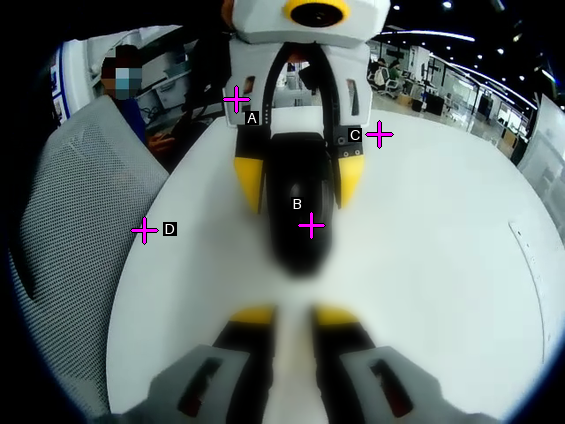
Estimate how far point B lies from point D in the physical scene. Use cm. 21.4
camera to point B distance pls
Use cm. 11.6
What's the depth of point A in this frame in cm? 9.9
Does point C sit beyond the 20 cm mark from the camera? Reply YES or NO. YES.
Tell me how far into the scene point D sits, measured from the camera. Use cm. 18.8
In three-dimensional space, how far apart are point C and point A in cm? 31.2
